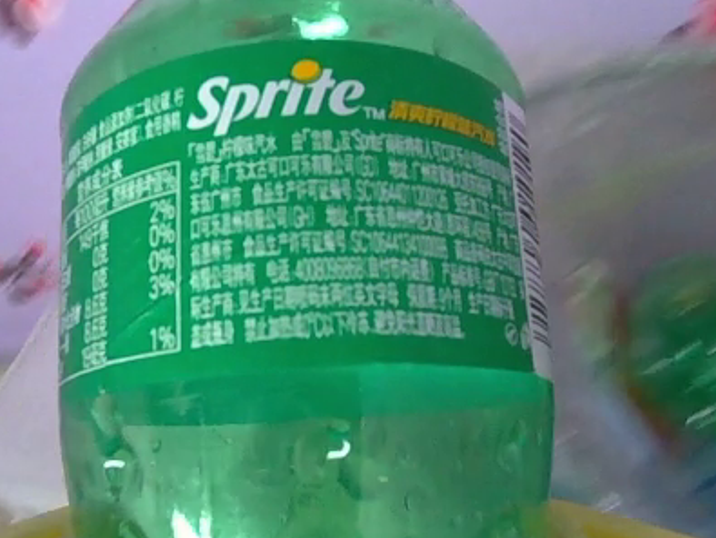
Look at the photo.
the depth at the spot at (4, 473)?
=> 50.6 cm or so.
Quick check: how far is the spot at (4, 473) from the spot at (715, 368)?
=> 47.4 cm
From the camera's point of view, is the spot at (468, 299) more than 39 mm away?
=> Yes.
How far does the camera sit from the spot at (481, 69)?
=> Roughly 8.1 cm.
